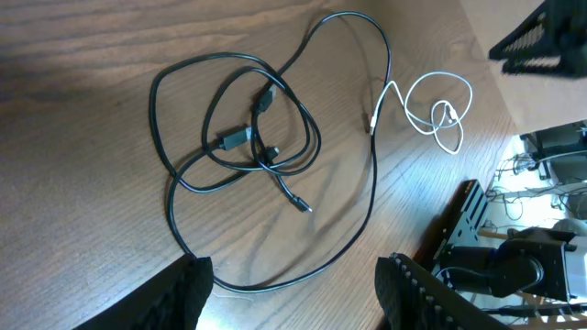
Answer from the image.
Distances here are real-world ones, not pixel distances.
**Calculate the distance from pixel (348, 273) to pixel (75, 26).**
36.5 centimetres

**How far off is pixel (433, 142) from whoever took this picture?**
52.5 centimetres

**Figure out whether pixel (348, 273) or pixel (228, 299) is nearer the camera.**
pixel (228, 299)

**Measure the straight-line distance from pixel (433, 142) to pixel (449, 311).**
51.3 centimetres

**From where the camera is, is pixel (75, 26) the more distant one compared to pixel (338, 41)?**
no

